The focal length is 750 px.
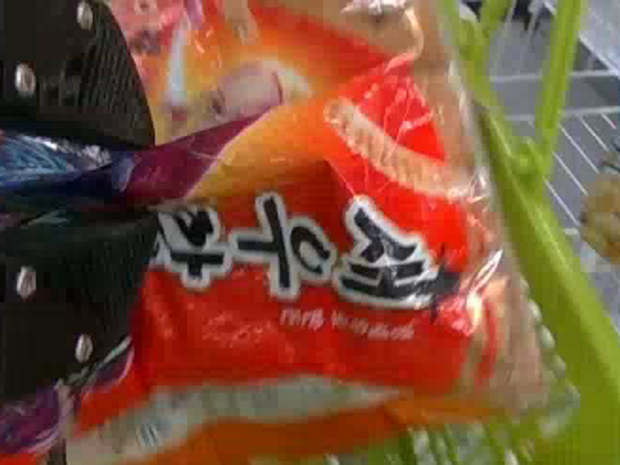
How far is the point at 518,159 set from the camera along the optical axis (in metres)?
0.323

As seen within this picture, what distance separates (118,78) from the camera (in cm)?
16.0

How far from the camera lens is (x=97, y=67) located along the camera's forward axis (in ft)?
0.507

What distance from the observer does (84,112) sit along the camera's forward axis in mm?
154

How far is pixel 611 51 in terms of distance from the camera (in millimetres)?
1890

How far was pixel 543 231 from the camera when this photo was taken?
0.302 metres

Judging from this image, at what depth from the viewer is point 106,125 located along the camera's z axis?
0.527 feet

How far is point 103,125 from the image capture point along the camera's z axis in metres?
0.159

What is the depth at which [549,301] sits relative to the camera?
295 millimetres
